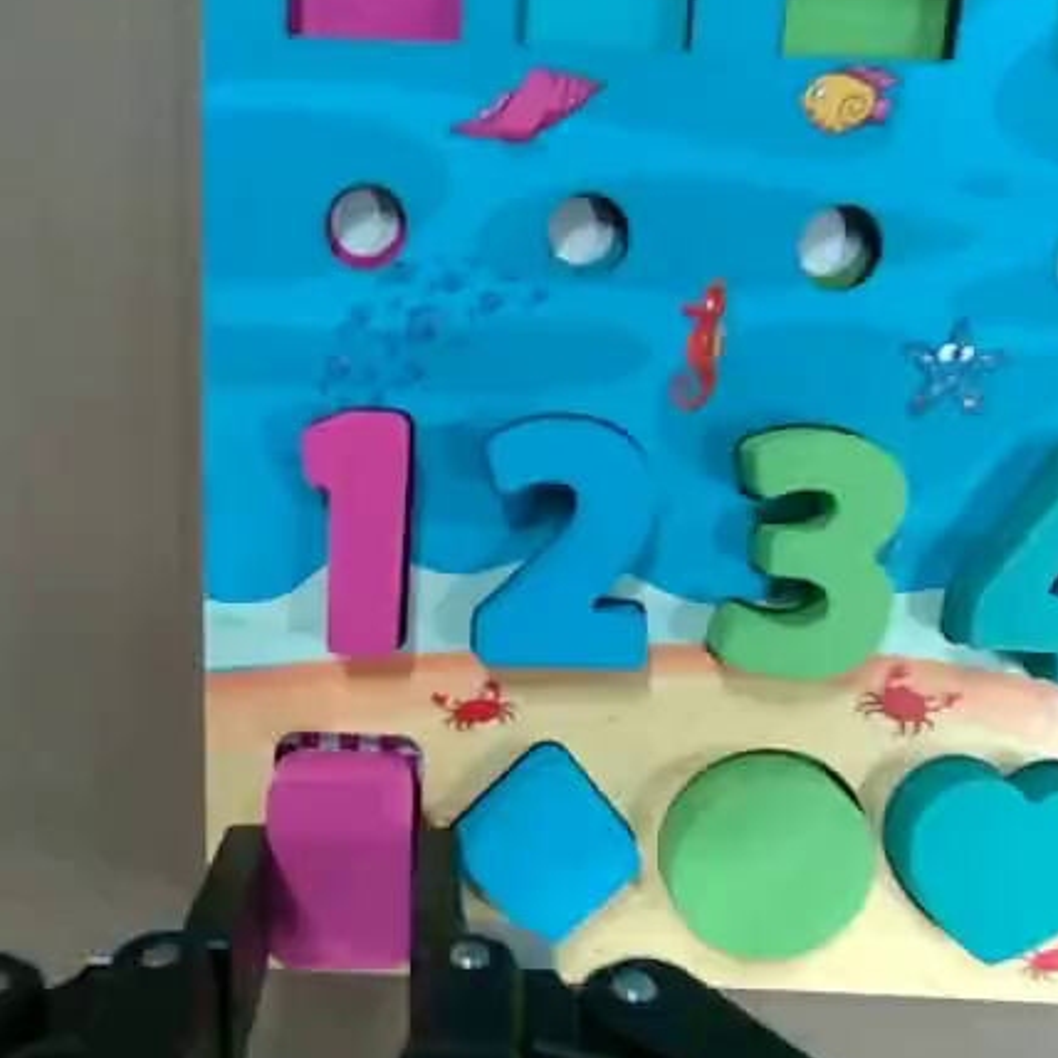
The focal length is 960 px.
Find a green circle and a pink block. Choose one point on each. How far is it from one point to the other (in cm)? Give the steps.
Green circle: pixel (767, 839), depth ~ 15.2 cm
Pink block: pixel (337, 812), depth ~ 14.7 cm
Difference in the image plane ~ 6.8 cm
Depth difference = 15.2 - 14.7 = 0.5 cm
Straight-line distance = sqrt(difference in the image plane**2 + depth difference**2) = sqrt(6.8**2 + 0.5**2) = 6.8 cm
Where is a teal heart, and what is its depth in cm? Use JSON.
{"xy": [1014, 856], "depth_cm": 15.1}
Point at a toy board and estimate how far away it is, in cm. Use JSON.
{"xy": [695, 332], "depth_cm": 14.1}
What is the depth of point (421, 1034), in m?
0.092
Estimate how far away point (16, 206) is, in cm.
14.6
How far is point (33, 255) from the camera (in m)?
0.147
